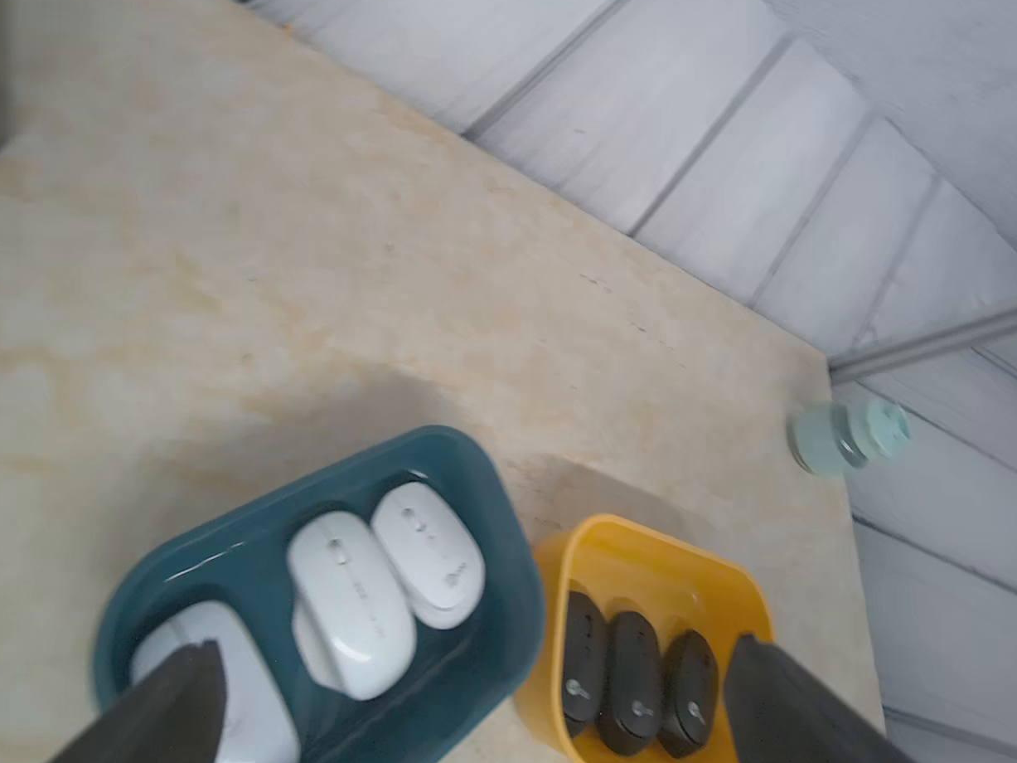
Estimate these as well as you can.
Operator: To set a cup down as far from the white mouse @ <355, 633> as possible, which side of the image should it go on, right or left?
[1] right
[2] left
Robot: 1
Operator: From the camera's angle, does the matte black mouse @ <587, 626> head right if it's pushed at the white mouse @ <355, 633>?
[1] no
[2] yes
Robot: 1
